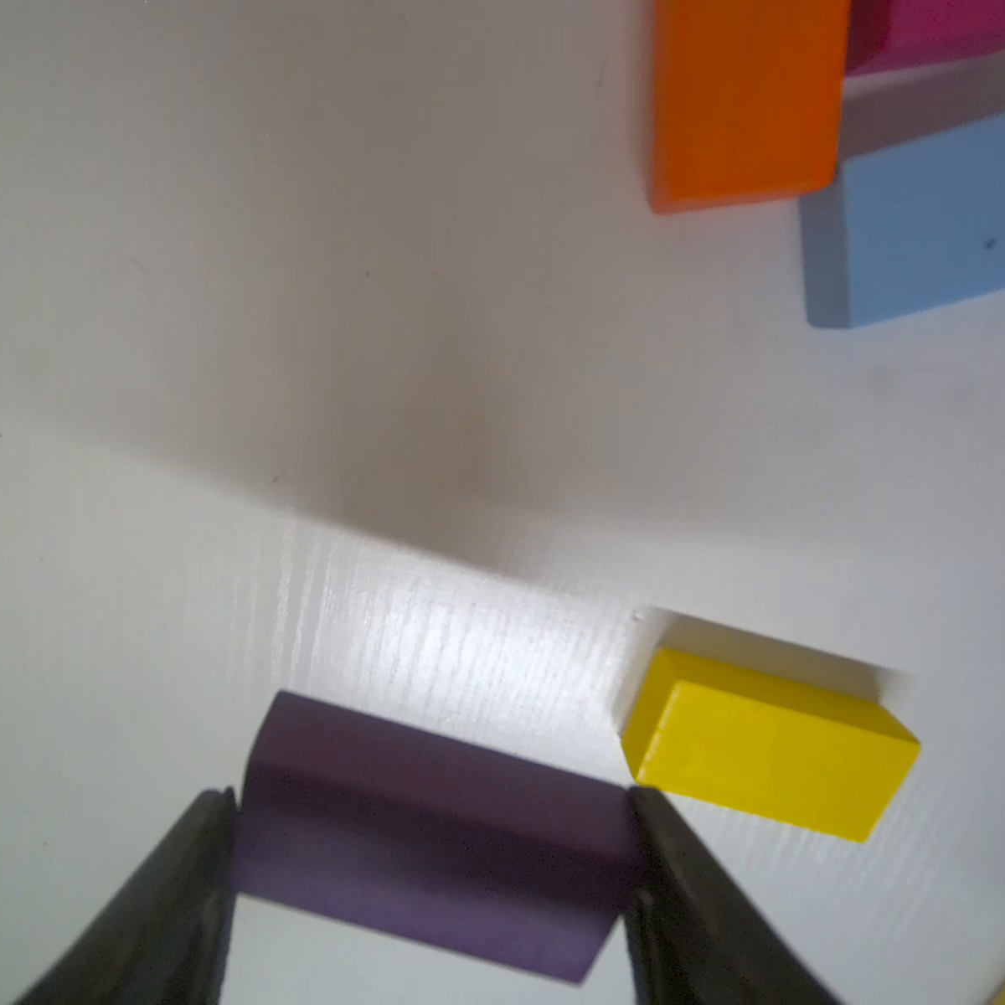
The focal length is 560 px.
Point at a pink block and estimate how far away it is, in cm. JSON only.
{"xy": [903, 33], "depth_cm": 9.4}
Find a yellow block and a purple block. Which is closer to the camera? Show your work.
Yellow block: pixel (763, 744), depth ≈ 13.2 cm
Purple block: pixel (417, 835), depth ≈ 7.9 cm
Compare the depths: 7.9 < 13.2
Closer to the camera: purple block
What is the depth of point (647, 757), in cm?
13.6
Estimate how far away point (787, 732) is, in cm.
13.0
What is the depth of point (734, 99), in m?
0.10
